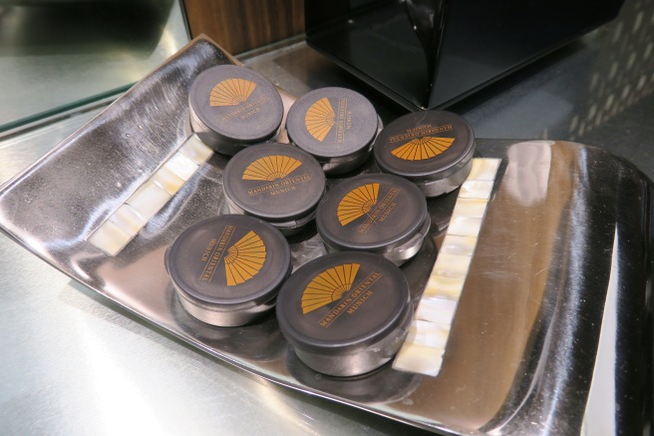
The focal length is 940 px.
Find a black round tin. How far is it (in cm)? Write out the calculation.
Pixel: (345, 312)
Opposite edges: (279, 325), (410, 298)
Apparent size = √((410 - 279)² + (325 - 298)²) = 134 px
Physical size ≈ 5.4 cm
Depth = focal length × physical size / apparent size = 940 × 5.4 / 134 = 37.9 cm
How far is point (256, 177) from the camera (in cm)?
45.0
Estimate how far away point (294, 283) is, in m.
0.398
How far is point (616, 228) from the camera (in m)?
0.431
